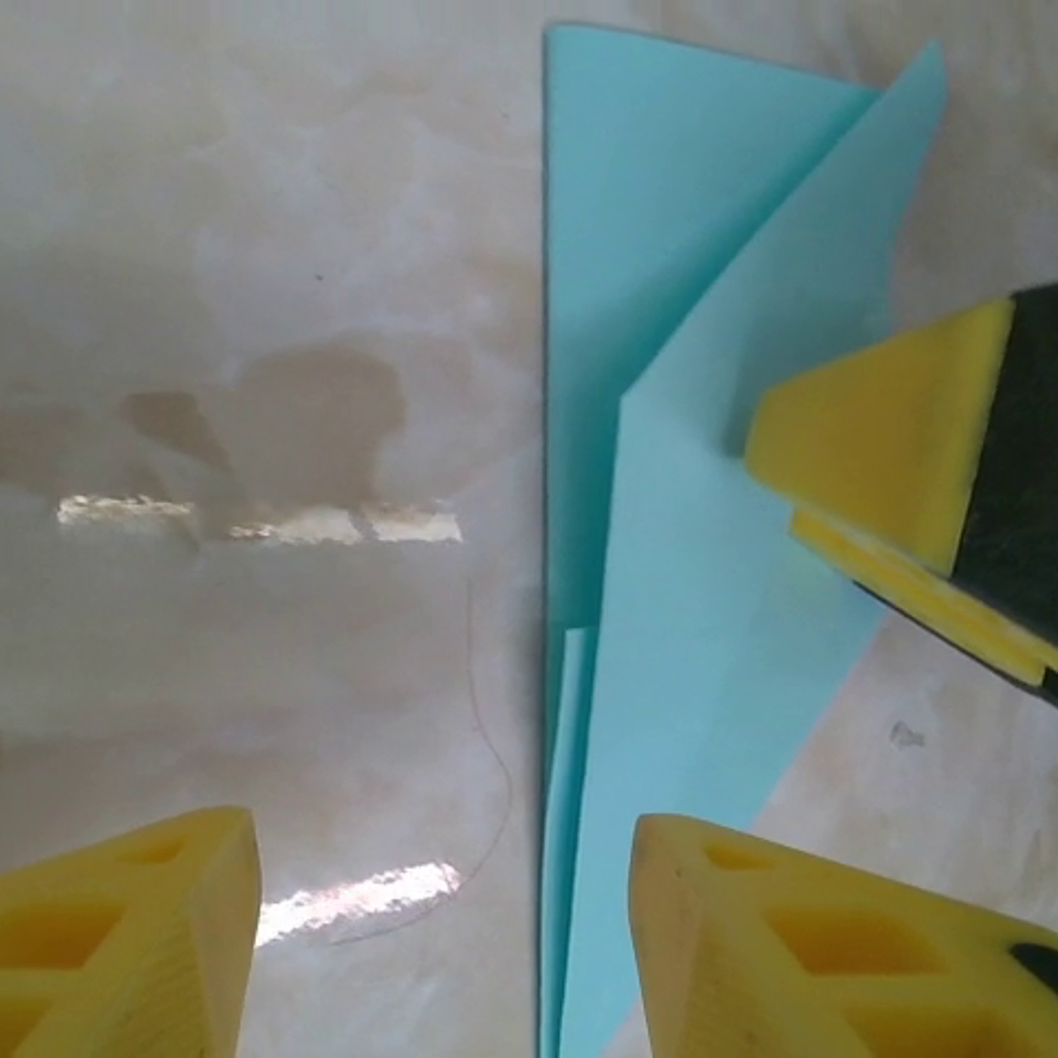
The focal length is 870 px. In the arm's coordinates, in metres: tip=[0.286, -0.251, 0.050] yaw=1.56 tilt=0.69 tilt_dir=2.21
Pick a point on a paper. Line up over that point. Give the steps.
Paper: at (730, 192)
Spot straight below the gripper: (305, 761)
Gap right in the image ≈ 0.083 m
Gap up in the image ≈ 0.095 m
Image right, in the arm's axes = (cos(yaw), sin(yaw)) = (cos(1.56), sin(1.56)) = (0.011, 1.000)
Image up, in the arm's axes = (-sin(yaw), cos(yaw)) = (-1.000, 0.011)
Move = gap right × image right + gap up × image up = 0.083 × (0.011, 1.000) + 0.095 × (-1.000, 0.011) = (-0.094, 0.084) m
New position = tip + move = (0.286, -0.251) + (-0.094, 0.084) = (0.192, -0.167) m
Length of the move = √((-0.094)² + 0.084²) = 0.126 m
Lined up to begin with (within 0.02 m)? 0.126 ≥ 0.02, so no
